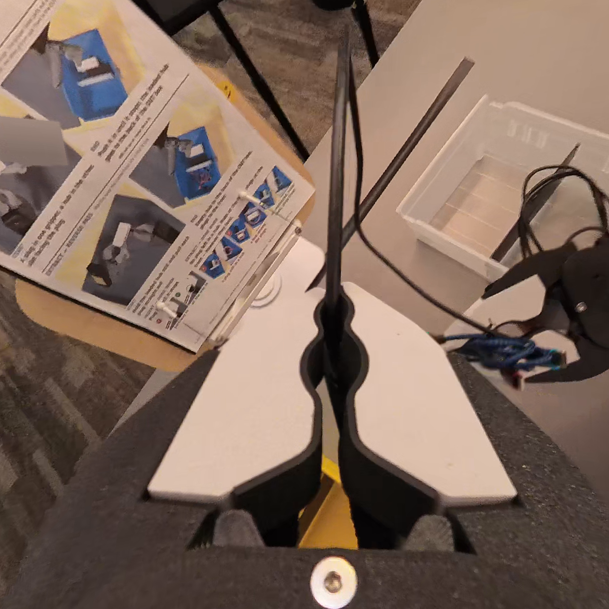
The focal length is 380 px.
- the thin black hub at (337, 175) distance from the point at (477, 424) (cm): 8.5
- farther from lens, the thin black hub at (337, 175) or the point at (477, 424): thin black hub at (337, 175)
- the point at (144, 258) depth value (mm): 468
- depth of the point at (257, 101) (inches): 74.5
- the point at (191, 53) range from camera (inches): 86.9
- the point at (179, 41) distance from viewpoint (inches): 89.7
